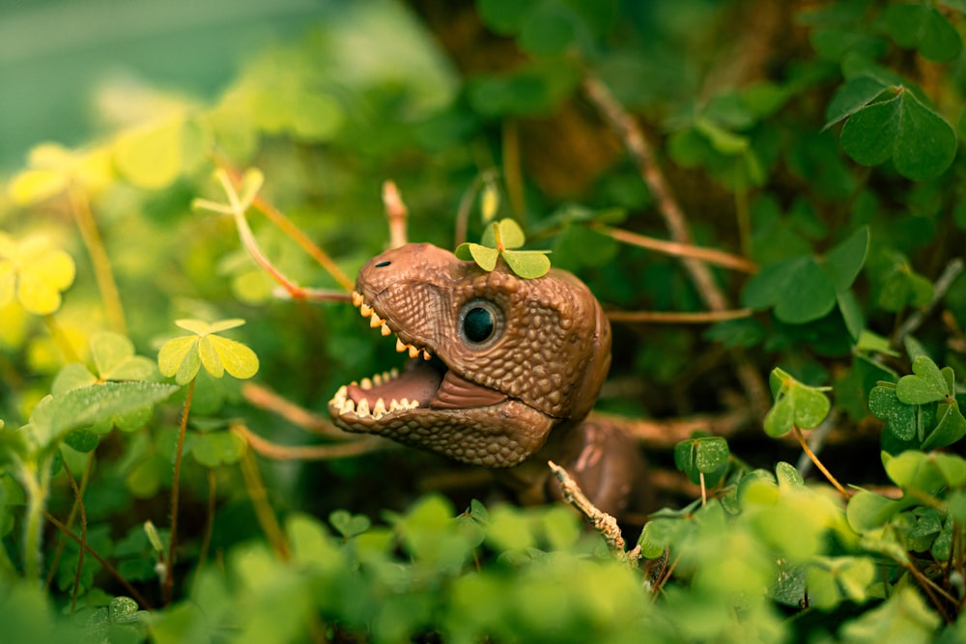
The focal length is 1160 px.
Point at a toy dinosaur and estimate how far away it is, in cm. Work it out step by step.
Pixel: (494, 374)
Endpoints: (357, 284), (644, 487)
Size in pixels = sqrt((644 - 357)**2 + (487 - 284)**2) = 352 px
Real size ~ 4.5 cm
Distance from the camera = focal length * real size / size in pixels = 1160 * 4.5 / 352 = 14.8 cm
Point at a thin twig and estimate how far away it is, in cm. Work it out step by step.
Pixel: (673, 221)
Endpoints: (592, 76), (766, 406)
Size in pixels = sqrt((766 - 592)**2 + (406 - 76)**2) = 373 px
Real size ~ 6.4 cm
Distance from the camera = focal length * real size / size in pixels = 1160 * 6.4 / 373 = 19.9 cm
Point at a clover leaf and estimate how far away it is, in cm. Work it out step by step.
Pixel: (892, 128)
Endpoints: (834, 97), (951, 161)
Size in pixels = sqrt((951 - 834)**2 + (161 - 97)**2) = 133 px
Real size ~ 1.8 cm
Distance from the camera = focal length * real size / size in pixels = 1160 * 1.8 / 133 = 15.7 cm
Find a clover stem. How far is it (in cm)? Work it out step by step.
Pixel: (174, 495)
Endpoints: (166, 603), (193, 378)
Size in pixels = sqrt((193 - 166)**2 + (603 - 378)**2) = 227 px
Real size ~ 3.0 cm
Distance from the camera = focal length * real size / size in pixels = 1160 * 3.0 / 227 = 15.3 cm
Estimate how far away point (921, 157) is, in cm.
15.7
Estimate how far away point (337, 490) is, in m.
0.208
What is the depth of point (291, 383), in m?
0.218
